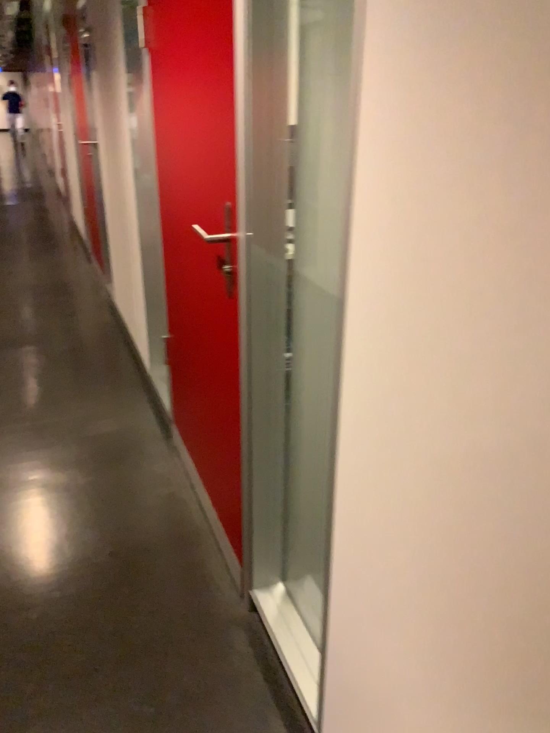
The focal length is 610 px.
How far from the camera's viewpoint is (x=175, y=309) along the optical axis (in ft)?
7.34

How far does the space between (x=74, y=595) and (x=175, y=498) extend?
1.76 ft

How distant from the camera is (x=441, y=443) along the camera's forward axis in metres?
0.74

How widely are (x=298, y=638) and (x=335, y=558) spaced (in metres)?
0.59

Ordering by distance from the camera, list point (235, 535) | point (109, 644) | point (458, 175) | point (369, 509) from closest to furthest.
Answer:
1. point (458, 175)
2. point (369, 509)
3. point (109, 644)
4. point (235, 535)

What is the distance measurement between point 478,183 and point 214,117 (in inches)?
38.3

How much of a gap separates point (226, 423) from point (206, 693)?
0.67 m

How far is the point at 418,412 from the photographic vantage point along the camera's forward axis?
0.78 metres

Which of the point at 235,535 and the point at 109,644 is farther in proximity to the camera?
the point at 235,535

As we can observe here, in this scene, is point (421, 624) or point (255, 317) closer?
point (421, 624)

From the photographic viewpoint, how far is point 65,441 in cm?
262

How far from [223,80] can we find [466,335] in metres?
0.97

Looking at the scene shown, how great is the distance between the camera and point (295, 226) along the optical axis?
1300 millimetres

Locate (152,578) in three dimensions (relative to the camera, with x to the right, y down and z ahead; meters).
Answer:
(-0.37, 0.67, 1.87)

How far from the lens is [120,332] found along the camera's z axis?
3.84 m

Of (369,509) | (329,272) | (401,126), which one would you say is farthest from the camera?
(329,272)

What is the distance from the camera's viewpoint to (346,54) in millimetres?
989

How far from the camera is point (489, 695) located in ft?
2.33

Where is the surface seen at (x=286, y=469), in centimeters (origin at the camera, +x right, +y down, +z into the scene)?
(3, 28, 155)

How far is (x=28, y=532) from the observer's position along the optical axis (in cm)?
206

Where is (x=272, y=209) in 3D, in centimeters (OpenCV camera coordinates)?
(0, -32, 131)

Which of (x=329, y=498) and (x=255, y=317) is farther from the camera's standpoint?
(x=255, y=317)

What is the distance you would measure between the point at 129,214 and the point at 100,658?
82.1 inches
